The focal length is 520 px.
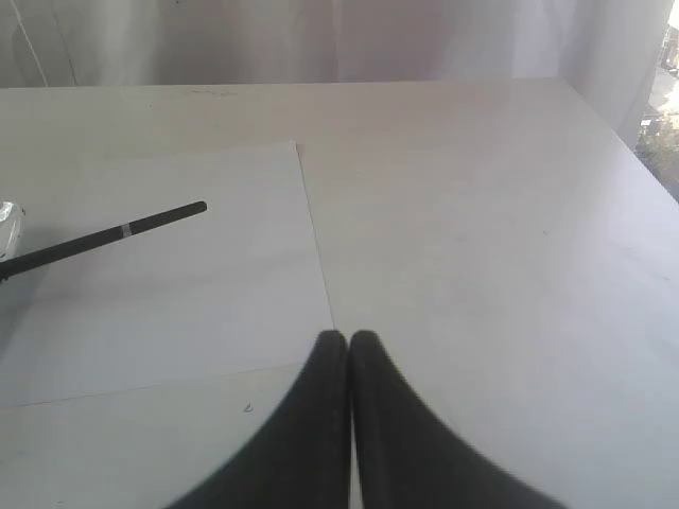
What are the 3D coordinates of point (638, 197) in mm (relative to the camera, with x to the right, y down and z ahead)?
(263, -30, 463)

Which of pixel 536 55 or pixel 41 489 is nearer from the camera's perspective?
pixel 41 489

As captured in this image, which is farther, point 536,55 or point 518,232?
point 536,55

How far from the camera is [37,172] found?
20.84 inches

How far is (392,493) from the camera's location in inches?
2.40

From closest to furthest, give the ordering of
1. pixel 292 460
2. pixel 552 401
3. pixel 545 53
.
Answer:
pixel 292 460
pixel 552 401
pixel 545 53

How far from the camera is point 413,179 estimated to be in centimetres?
49.8

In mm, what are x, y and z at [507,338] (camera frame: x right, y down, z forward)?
(108, 68, 334)

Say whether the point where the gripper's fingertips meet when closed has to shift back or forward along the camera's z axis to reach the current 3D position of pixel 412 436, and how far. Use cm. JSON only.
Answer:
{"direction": "back", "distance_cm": 4.5}

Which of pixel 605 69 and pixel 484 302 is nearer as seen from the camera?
pixel 484 302

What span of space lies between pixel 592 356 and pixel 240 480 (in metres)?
0.309

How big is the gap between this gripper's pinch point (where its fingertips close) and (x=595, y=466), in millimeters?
211

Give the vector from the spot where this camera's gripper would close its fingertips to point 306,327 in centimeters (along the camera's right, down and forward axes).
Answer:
(-2.3, 2.9, 22.6)

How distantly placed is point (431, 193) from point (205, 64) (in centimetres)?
47.3

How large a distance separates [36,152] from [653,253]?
596mm

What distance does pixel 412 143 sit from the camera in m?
0.559

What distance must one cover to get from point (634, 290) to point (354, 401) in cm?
33.5

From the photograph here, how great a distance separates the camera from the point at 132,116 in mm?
640

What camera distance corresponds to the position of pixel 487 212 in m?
0.450

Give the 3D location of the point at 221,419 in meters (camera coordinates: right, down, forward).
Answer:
(-0.065, 0.104, 0.292)

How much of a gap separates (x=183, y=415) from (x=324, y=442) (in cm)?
24.6

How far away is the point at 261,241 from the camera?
42.4cm

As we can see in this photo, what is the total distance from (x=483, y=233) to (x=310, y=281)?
5.86 inches

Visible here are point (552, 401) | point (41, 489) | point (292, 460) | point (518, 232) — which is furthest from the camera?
point (518, 232)

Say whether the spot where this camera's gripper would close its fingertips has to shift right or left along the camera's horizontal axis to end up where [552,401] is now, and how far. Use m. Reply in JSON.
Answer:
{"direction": "right", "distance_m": 0.119}

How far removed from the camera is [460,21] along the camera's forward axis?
0.744 metres

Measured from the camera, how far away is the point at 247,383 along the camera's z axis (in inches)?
12.23
